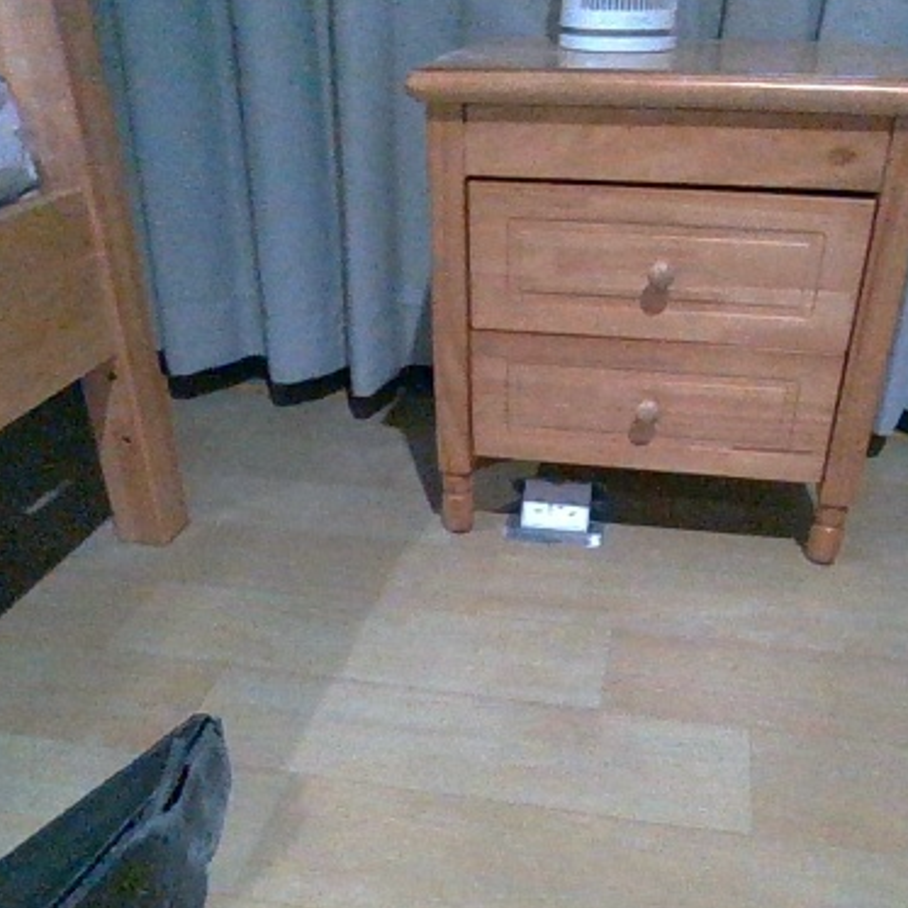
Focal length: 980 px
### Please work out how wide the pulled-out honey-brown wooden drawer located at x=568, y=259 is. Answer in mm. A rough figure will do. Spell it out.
One hundred thirty-nine millimetres

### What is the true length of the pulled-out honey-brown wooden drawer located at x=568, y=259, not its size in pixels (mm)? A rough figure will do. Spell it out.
Three hundred sixty-nine millimetres

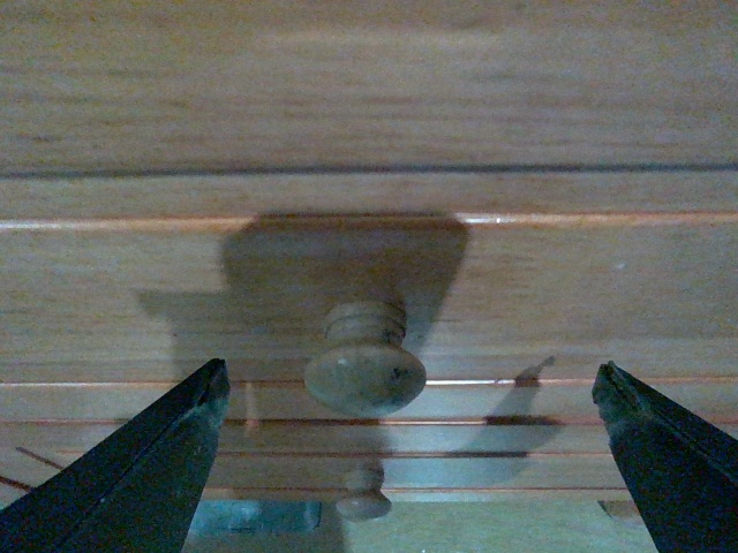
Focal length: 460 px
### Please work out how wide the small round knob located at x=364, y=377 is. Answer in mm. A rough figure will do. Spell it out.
Nineteen millimetres

